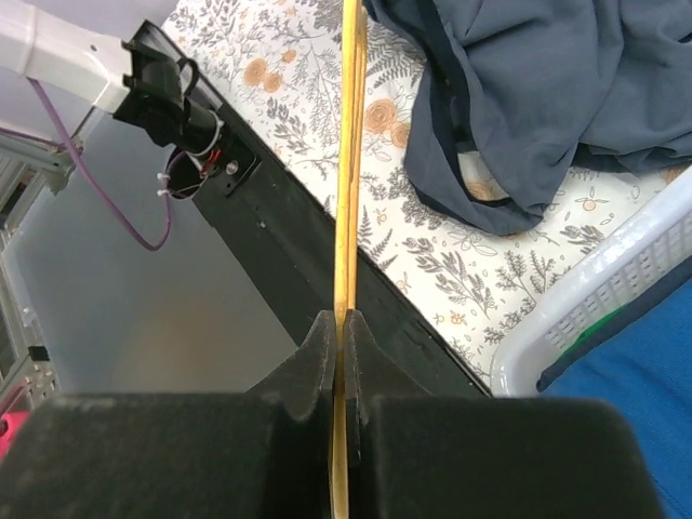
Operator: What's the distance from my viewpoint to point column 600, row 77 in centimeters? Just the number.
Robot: 30.4
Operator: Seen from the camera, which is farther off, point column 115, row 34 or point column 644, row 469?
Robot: point column 115, row 34
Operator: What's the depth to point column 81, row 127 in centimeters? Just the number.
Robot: 76.8
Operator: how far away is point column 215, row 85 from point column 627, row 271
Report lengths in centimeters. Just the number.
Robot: 56.6
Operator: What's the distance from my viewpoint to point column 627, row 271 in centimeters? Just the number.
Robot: 25.8
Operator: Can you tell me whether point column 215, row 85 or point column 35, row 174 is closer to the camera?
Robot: point column 215, row 85
